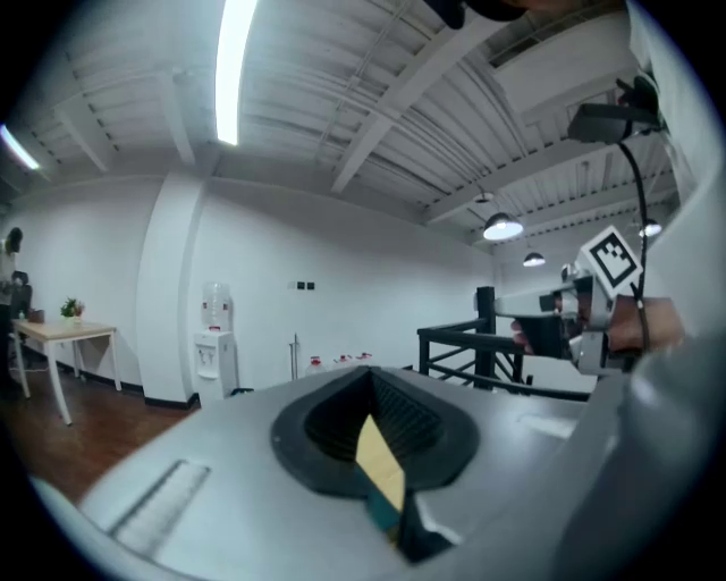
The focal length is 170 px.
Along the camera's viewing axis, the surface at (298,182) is 181.1 cm out.
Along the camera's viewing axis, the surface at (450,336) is 85.4 cm out.
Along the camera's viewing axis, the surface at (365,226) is 232.0 cm out.
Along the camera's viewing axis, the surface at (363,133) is 125.1 cm out.
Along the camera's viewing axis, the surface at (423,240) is 289.6 cm out.
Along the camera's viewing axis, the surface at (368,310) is 223.8 cm out.
